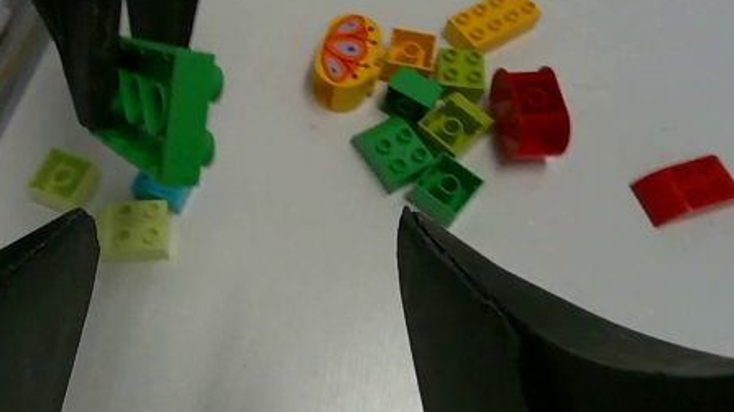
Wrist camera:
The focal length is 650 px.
<question>please estimate depth for the green brick at <63, 186>
Use a full sentence.</question>
<answer>Measured from the camera, the green brick at <63, 186> is 15 in away.</answer>
<question>Would the green brick at <63, 186> make it through a 0.76 in-wide passage?</question>
<answer>No.</answer>
<question>Confirm or deny: the red lego at <678, 191> is wider than 0.8 in.</question>
<answer>Yes.</answer>
<question>I need the length of the red lego at <678, 191>. Use a full sentence.</question>
<answer>Physically, the red lego at <678, 191> is about 2 in in length.</answer>
<question>Quick check: how far is the red lego at <678, 191> from the green brick at <63, 186>? Use a full sentence.</question>
<answer>Going straight from the red lego at <678, 191> to the green brick at <63, 186> covers 15 in.</answer>
